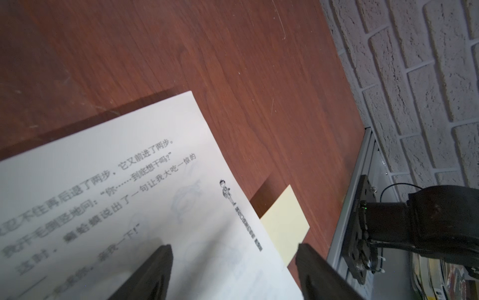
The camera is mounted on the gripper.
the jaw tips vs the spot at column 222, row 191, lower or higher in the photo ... lower
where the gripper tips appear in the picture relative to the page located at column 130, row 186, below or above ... below
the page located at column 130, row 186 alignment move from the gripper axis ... 6.1 centimeters left and 2.8 centimeters up
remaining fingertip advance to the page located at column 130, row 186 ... 1.6 centimeters
